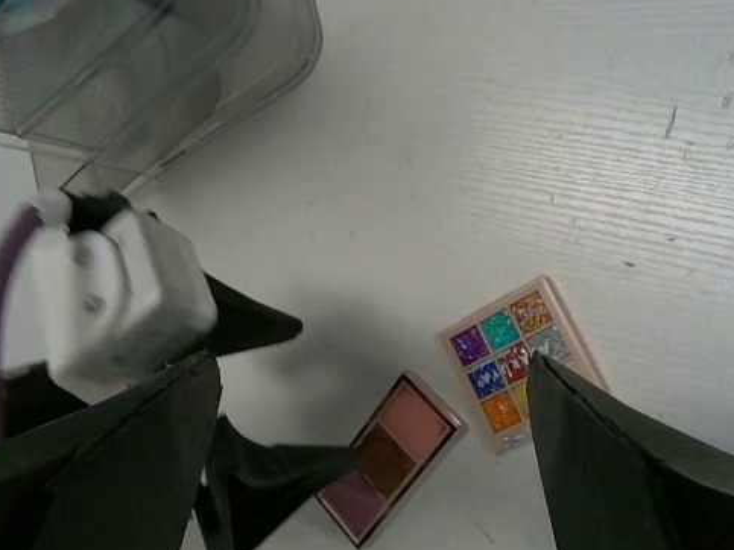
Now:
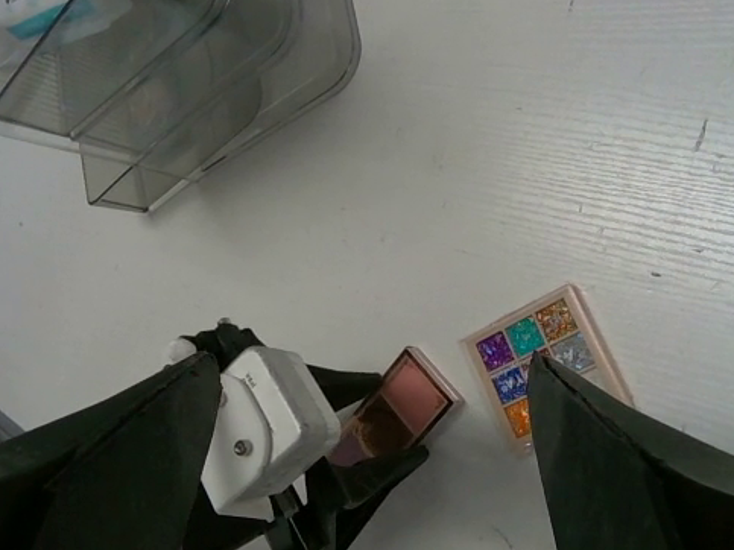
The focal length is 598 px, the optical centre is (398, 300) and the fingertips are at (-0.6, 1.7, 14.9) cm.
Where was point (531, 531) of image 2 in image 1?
[511, 525]
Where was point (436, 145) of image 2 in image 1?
[404, 136]
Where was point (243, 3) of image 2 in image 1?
out of view
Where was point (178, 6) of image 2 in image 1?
out of view
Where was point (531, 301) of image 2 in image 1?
[505, 294]
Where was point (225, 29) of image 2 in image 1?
[179, 19]
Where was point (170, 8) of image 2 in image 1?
out of view
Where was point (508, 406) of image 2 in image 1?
[484, 400]
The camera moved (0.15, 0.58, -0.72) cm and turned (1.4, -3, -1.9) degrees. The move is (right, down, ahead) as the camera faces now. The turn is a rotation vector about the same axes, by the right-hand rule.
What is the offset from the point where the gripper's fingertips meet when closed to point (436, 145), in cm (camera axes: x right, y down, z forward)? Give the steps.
Same point in image 1: (404, 136)
Lens distortion: small
With the camera's turn undone = (404, 136) rotated by (-1.4, 3, 1.9) degrees = (440, 152)
Shift in y = 152 - 145 = 7 px, too small to triangulate
Depth by eye ~ 36.0 cm
Right of the camera = (x - centre x) * depth / focal length = (436 - 398) * 36.0 / 598 = 2.3 cm
Down from the camera = (y - centre y) * depth / focal length = (145 - 300) * 36.0 / 598 = -9.3 cm
From the fingertips = (right, down, depth) - fingertips = (2.3, -9.3, 36.0) - (-0.6, 1.7, 14.9) = (2.9, -11.0, 21.1) cm
If I closed now, would that point be between the fingertips? no
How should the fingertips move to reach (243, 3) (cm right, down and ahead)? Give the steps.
Same point in image 1: out of view, so can't triangulate
Depth by eye ~ 33.0 cm
Right of the camera ~ -8.6 cm
Down from the camera ~ -16.6 cm
From the fingertips = (right, down, depth) - fingertips = (-8.6, -16.6, 33.0) - (-0.6, 1.7, 14.9) = (-8.0, -18.3, 18.1) cm
If I closed now, would that point be between the fingertips? no
